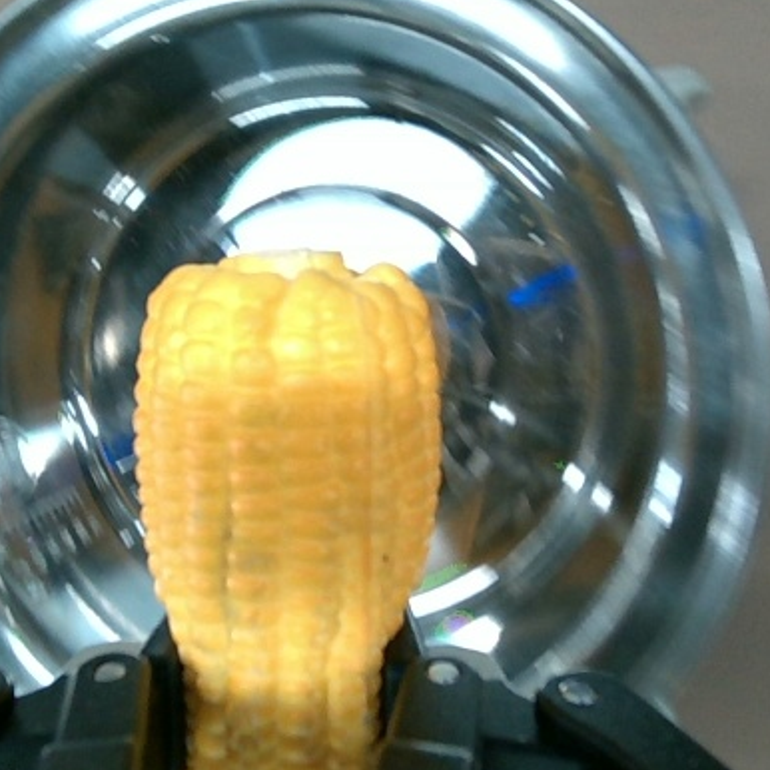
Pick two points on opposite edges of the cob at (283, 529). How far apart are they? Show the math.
True size ~ 4.9 cm
Opposite edges: (144, 529), (433, 529)
Size in the image = 433 - 144 = 289 px
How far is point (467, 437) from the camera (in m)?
0.297
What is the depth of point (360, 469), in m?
0.121
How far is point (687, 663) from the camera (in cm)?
19.0
